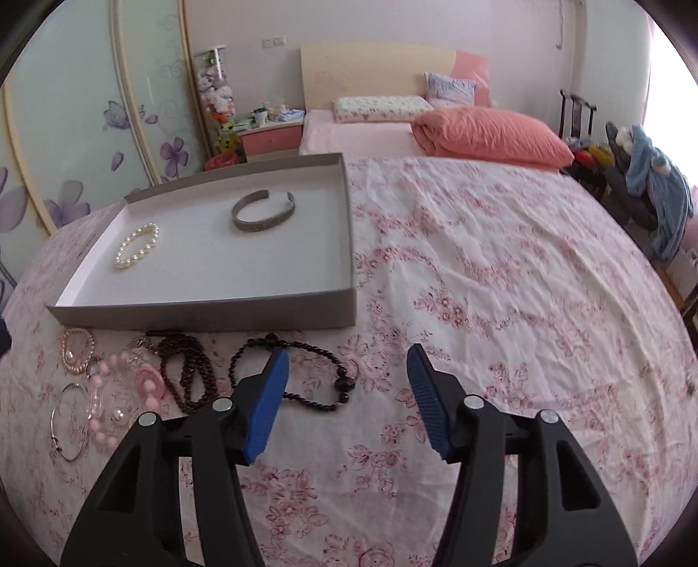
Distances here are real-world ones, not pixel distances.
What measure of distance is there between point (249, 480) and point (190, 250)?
0.21 m

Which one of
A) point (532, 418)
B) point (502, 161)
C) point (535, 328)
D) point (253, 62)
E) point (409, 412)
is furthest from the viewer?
point (253, 62)

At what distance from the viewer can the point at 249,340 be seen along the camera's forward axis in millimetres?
155

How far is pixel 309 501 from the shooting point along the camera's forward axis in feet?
0.31

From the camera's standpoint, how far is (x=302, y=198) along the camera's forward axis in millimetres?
269

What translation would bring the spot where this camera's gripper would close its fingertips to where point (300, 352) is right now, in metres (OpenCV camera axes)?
(-0.030, 0.004, 0.024)

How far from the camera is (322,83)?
1584mm

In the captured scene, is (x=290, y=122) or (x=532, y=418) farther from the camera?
(x=290, y=122)

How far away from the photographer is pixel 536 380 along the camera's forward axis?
128 mm

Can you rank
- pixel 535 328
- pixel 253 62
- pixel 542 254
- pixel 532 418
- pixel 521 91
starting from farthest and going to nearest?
1. pixel 521 91
2. pixel 253 62
3. pixel 542 254
4. pixel 535 328
5. pixel 532 418

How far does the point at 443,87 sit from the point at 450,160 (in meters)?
1.81

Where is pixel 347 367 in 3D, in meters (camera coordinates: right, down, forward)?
(-0.001, 0.047, 0.146)

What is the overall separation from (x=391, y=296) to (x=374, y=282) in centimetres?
1.7

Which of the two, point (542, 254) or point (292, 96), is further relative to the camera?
point (292, 96)

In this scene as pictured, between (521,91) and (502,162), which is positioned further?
(521,91)

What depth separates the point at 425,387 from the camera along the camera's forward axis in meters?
0.09

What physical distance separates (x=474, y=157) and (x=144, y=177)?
1711 millimetres

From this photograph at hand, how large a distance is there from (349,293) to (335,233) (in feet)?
0.32

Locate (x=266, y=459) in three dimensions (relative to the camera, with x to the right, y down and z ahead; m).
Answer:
(-0.042, 0.090, 0.110)

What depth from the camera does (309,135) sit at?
1.33 m

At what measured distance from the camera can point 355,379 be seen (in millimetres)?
141

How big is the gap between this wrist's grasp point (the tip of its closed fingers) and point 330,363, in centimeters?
2.4

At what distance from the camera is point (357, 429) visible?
0.400 ft

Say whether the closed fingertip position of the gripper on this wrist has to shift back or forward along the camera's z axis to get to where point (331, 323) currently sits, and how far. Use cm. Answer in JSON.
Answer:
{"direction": "forward", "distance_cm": 2.9}

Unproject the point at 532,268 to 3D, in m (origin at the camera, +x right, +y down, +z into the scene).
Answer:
(0.157, -0.012, 0.191)

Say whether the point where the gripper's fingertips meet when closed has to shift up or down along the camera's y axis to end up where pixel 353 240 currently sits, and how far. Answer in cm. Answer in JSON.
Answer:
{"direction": "up", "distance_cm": 6.3}

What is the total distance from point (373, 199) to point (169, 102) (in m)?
1.93
